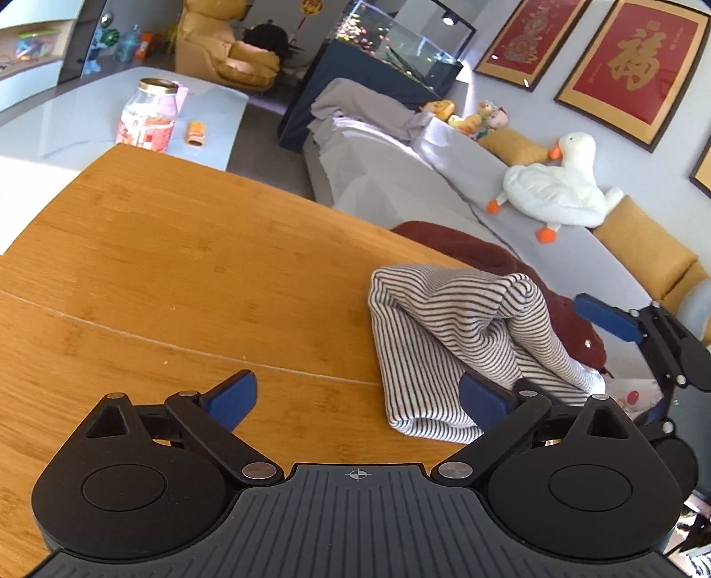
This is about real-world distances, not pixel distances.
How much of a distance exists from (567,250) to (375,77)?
1.746 metres

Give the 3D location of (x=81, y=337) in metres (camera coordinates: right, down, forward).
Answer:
(-0.154, 0.024, 0.139)

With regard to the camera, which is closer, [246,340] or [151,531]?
[151,531]

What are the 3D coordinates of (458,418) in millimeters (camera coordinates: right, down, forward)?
(67, 82, 202)

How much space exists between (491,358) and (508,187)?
1.235 m

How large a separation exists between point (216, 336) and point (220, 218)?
0.462ft

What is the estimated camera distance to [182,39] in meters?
1.490

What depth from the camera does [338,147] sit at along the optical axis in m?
1.366

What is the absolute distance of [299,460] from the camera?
16.3 centimetres

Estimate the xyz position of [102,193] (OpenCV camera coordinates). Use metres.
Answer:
(-0.228, -0.090, 0.224)

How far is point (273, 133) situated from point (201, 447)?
266.4 centimetres

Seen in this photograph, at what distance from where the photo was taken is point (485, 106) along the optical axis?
1.743 m

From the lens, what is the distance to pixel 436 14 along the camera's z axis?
2.608m

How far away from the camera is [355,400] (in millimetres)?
216

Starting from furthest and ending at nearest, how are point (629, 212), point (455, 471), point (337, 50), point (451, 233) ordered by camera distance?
point (337, 50) → point (629, 212) → point (451, 233) → point (455, 471)

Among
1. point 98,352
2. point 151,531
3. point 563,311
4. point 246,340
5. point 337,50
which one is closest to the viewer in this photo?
point 151,531

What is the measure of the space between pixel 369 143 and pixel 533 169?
72.1cm

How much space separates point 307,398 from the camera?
19.7cm

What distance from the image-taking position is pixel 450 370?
0.217 meters

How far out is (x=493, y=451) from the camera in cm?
6.5

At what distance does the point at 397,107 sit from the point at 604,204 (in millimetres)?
1491

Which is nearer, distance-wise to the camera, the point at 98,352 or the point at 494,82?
the point at 98,352

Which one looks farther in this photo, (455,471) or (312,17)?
(312,17)
